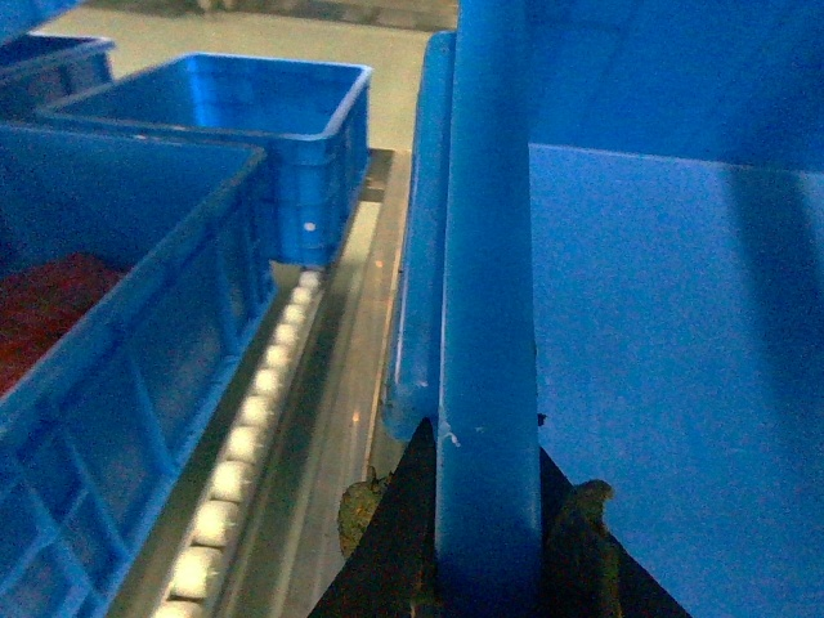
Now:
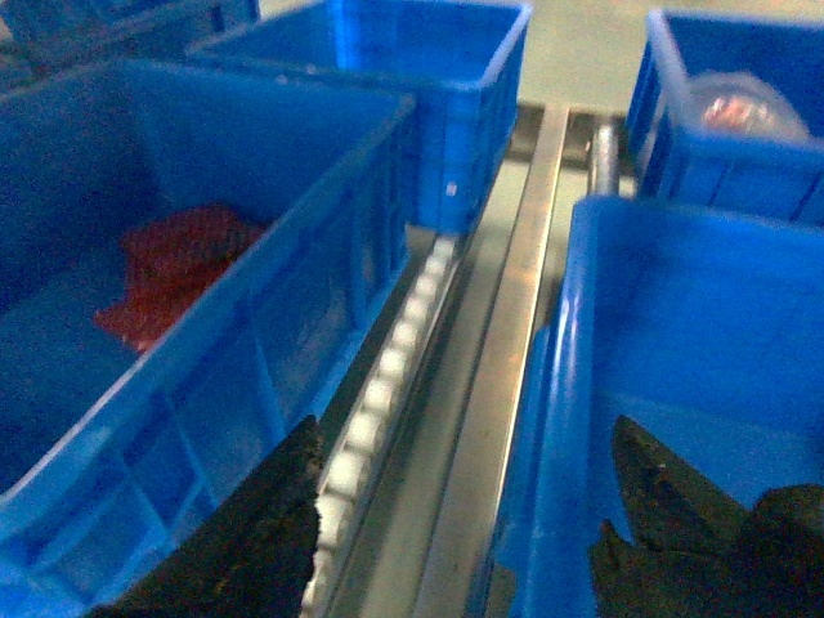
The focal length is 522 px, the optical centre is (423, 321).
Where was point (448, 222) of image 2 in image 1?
[310, 255]
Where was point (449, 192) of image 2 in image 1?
[308, 229]
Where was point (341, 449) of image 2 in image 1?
[223, 461]
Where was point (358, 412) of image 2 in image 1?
[236, 428]
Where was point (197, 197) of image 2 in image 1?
[58, 250]
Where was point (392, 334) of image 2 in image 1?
[264, 358]
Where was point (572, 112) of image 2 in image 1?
hidden
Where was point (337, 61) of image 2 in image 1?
[196, 117]
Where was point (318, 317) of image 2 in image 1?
[190, 343]
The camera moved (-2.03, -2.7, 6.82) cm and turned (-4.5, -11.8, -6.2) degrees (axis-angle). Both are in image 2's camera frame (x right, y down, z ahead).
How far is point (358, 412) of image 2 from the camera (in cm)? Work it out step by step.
Same point in image 1: (236, 428)
Lens distortion: small
With the camera's turn undone = (236, 428) rotated by (4.5, 11.8, 6.2) degrees = (344, 368)
Shift in y = 368 - 412 = -44 px
Pixels from centre = 368 - 321 = 47 px
Depth = (focal length * move down - pixels from centre * move ahead) / shift = (522 * (-2.7) - 47 * 6.82) / (-44) = (-1409.4 - 320.54) / (-44) = -1729.94 / (-44) = 39.3 cm
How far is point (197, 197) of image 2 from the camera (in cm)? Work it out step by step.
Same point in image 1: (58, 250)
Lens distortion: small
With the camera's turn undone = (58, 250) rotated by (4.5, 11.8, 6.2) degrees = (206, 188)
Shift in x = 206 - 197 = 9 px, too small to triangulate
Depth ~ 57.0 cm
